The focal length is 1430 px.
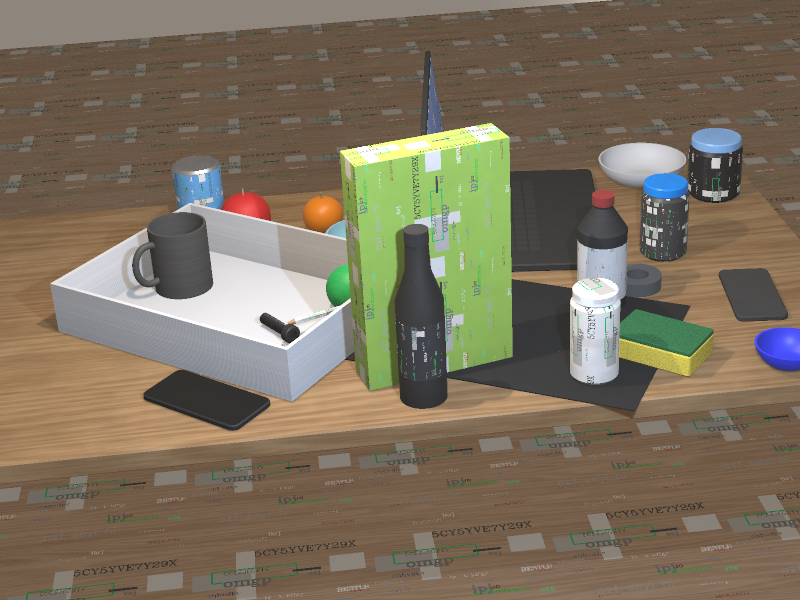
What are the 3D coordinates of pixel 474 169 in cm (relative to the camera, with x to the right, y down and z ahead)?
(9.0, -15.7, 173.0)

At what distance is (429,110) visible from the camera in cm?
210.2

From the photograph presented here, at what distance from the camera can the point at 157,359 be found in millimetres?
1907

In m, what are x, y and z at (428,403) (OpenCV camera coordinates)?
(0.035, 0.128, 1.771)

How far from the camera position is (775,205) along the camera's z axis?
4460 millimetres

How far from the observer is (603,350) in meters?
1.771

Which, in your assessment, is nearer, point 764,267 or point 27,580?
point 764,267

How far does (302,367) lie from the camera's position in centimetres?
180.5

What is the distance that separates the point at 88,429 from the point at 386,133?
3.500 meters

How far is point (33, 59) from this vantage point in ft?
20.173

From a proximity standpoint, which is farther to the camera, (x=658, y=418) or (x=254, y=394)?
(x=658, y=418)

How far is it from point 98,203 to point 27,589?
2003 millimetres

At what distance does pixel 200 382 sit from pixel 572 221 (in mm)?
675

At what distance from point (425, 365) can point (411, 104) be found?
12.369 ft

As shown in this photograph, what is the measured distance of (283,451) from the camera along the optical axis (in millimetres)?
1744

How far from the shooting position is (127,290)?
2090mm

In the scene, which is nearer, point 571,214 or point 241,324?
point 241,324
